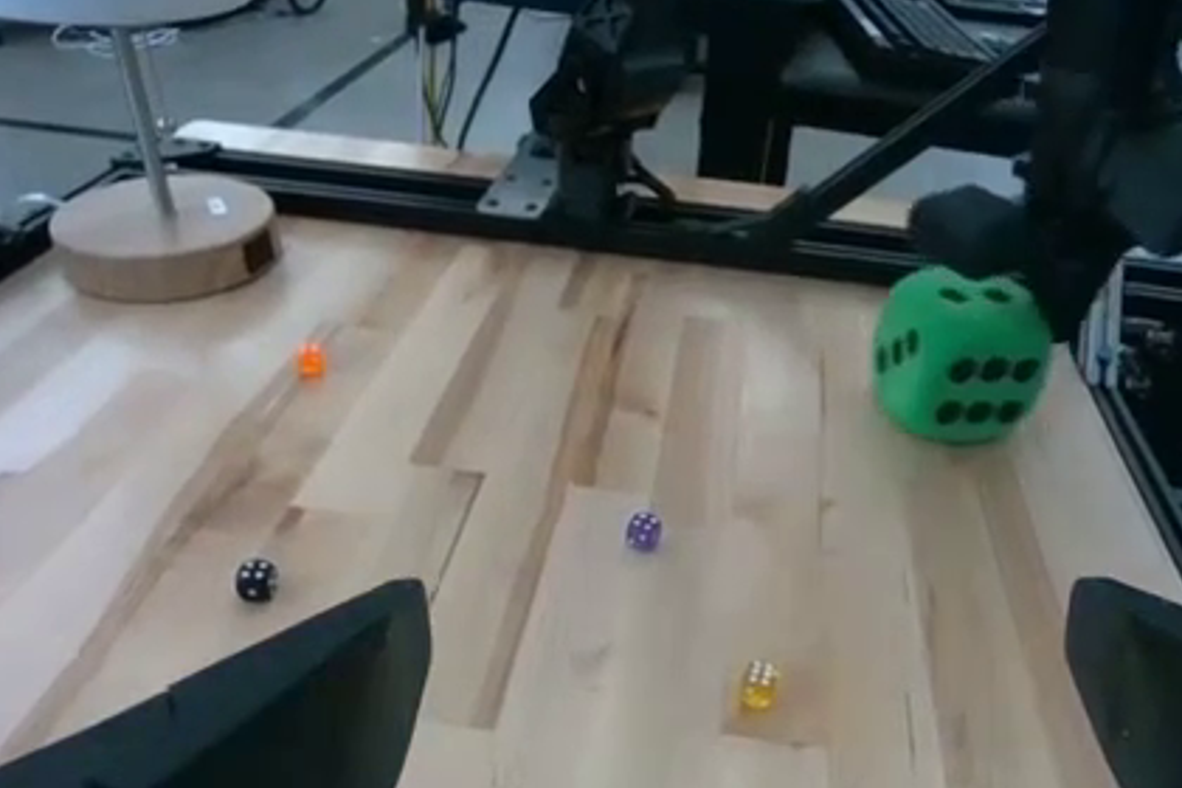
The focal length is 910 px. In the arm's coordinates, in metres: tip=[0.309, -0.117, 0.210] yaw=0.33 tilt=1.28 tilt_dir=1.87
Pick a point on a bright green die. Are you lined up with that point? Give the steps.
Bright green die: pixel (961, 347)
Going straight down, the gripper lands: below the picture
Gap right in the picture ≈ 0.164 m
Gap up in the picture ≈ 0.357 m
Picture right, in the arm's axes = (cos(yaw), sin(yaw)) = (cos(0.33), sin(0.33)) = (0.946, 0.324)
Picture up, in the arm's axes = (-sin(yaw), cos(yaw)) = (-0.324, 0.946)
Move = gap right × picture right + gap up × picture up = 0.164 × (0.946, 0.324) + 0.357 × (-0.324, 0.946) = (0.039, 0.391) m
New position = tip + move = (0.309, -0.117) + (0.039, 0.391) = (0.348, 0.274) m
Distance to move = √(0.039² + 0.391²) = 0.393 m
Lined up (within 0.02 m)? 0.393 ≥ 0.02, so no
